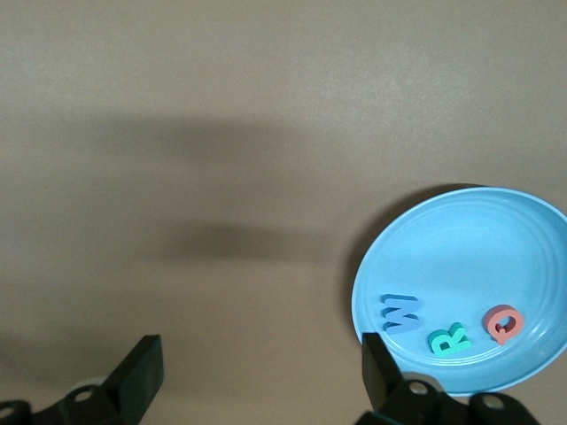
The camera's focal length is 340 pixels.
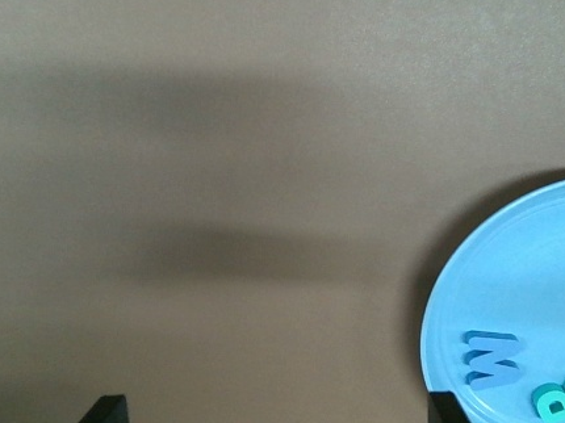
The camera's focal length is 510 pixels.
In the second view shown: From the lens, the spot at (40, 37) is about 288mm away.
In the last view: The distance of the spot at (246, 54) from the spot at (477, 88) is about 127mm.
